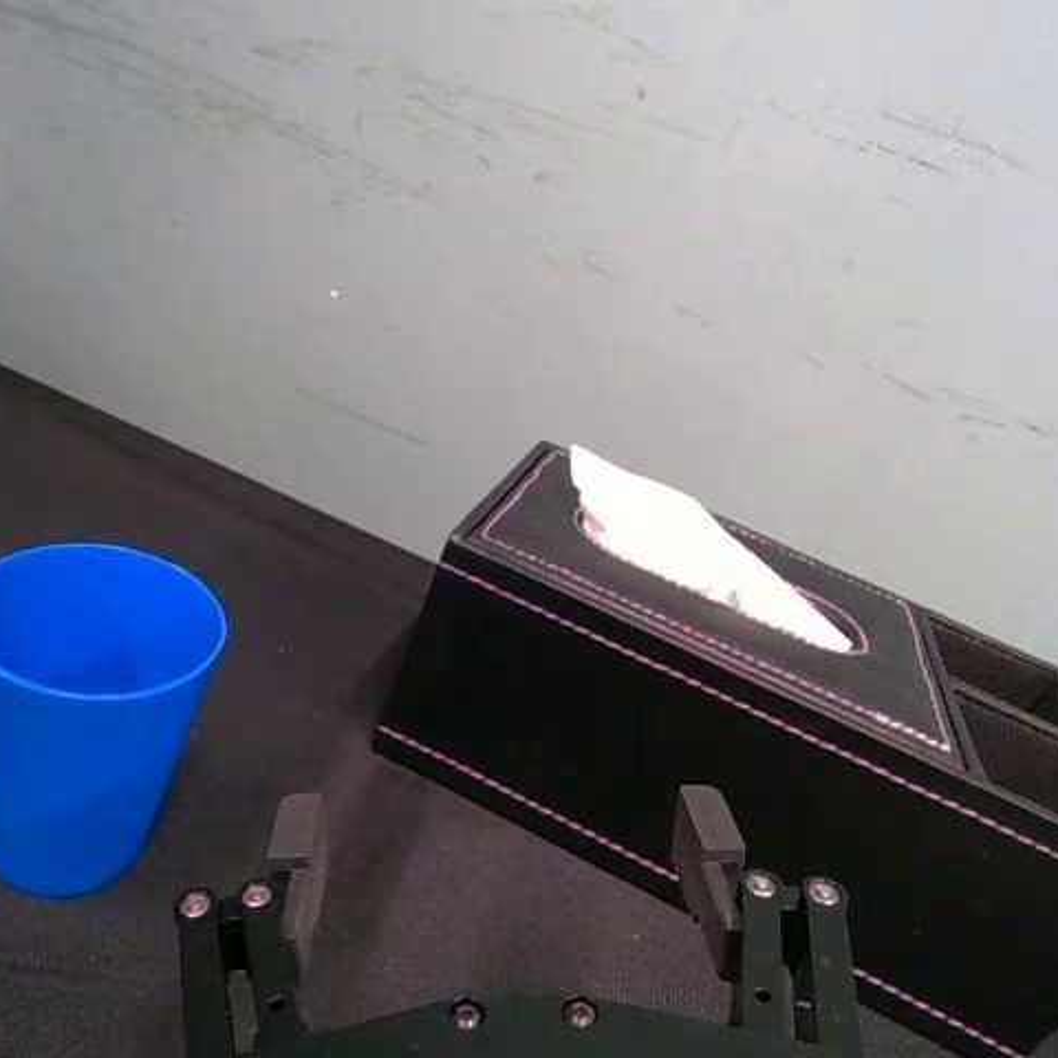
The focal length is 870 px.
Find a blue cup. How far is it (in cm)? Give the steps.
Position in the image: (91, 640)
Opposite edges: (81, 543), (120, 874)
Size in pixels = sqrt((120 - 81)^2 + (874 - 543)^2) = 333 px
Real size: about 9.2 cm
Distance = focal length * real size / size in pixels = 870 * 9.2 / 333 = 24.0 cm
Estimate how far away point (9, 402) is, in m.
0.462
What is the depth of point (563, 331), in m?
0.640
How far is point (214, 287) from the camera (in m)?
0.723
